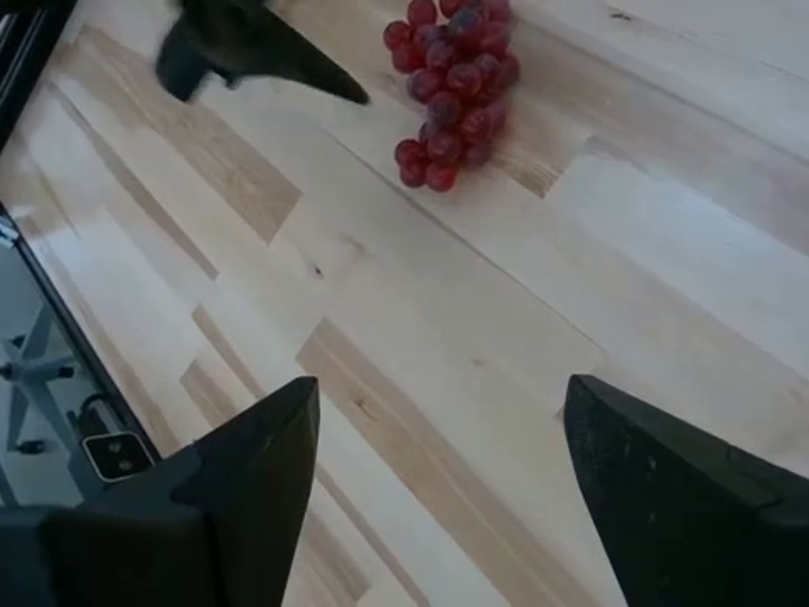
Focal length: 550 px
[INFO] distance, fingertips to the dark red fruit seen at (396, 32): 29cm
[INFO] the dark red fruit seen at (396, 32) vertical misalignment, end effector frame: 10cm up
